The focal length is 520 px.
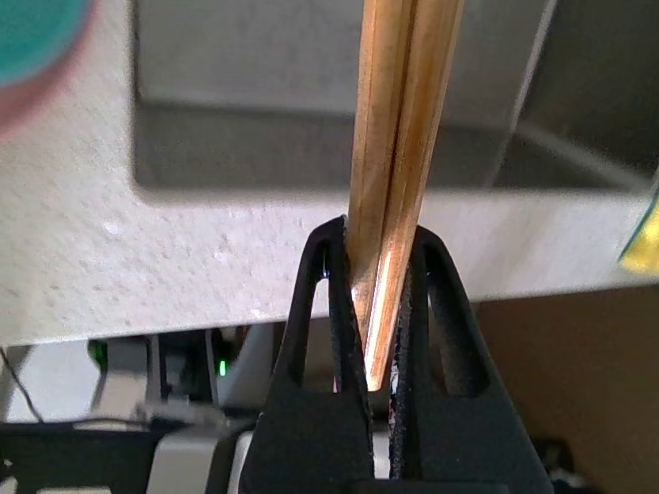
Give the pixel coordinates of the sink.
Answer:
(285, 143)

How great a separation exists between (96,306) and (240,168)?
0.460ft

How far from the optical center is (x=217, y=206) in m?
0.349

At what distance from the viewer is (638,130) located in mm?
529

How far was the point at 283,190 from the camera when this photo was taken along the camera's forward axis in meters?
0.370

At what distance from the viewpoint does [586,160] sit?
0.562 metres

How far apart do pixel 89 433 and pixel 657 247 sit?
1.898 feet

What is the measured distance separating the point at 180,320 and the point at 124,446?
5.28 inches

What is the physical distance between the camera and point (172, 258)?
0.351m

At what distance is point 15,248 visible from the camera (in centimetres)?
30.4

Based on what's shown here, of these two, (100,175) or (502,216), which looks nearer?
(100,175)

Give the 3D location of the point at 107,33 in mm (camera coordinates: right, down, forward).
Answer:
(-119, -115, 276)

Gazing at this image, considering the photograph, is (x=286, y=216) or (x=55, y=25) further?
(x=286, y=216)

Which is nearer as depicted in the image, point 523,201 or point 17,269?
point 17,269

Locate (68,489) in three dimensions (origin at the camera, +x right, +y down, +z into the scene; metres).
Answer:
(-0.209, 0.195, 0.401)

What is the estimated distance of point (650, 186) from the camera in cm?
52.6

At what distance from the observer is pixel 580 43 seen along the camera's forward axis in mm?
568

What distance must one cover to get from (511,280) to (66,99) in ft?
1.327
